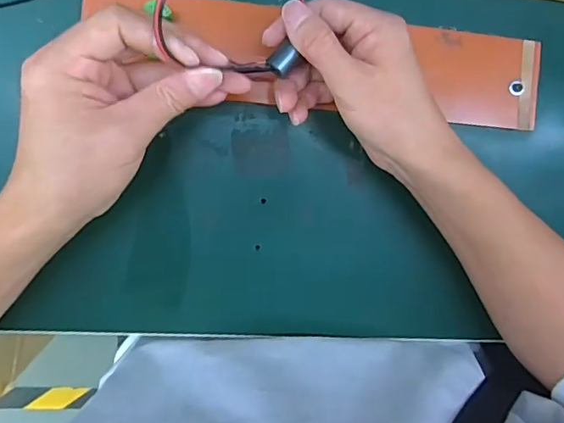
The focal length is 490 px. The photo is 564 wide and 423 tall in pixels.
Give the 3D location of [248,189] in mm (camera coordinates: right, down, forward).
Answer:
(-24, -19, 375)

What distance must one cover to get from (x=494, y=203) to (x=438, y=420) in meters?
0.132

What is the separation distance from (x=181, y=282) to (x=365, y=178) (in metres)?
0.152

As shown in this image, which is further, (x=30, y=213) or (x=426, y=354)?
(x=426, y=354)

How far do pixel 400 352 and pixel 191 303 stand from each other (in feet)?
0.506

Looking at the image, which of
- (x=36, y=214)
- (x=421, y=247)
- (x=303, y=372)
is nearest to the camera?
(x=36, y=214)

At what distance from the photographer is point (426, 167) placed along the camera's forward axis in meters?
0.296

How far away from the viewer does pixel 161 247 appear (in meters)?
0.375

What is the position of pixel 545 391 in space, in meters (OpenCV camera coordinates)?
(0.194, 0.128, 0.372)

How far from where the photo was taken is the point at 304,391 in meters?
0.311

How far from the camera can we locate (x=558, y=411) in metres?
0.348

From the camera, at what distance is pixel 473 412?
31.6 centimetres

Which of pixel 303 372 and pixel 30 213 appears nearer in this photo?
pixel 30 213

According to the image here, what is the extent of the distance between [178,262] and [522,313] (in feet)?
0.798

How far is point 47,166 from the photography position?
0.266 metres

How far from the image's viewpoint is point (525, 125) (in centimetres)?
37.0

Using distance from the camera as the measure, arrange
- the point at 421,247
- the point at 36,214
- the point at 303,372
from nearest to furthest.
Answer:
the point at 36,214
the point at 303,372
the point at 421,247

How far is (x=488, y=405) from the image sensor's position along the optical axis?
0.329 meters

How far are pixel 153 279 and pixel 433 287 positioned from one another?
20.4 centimetres

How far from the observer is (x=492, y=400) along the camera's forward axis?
1.110 feet

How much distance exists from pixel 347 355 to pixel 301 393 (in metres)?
0.058

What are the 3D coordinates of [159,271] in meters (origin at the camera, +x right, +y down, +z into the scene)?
(-0.085, 0.039, 0.376)
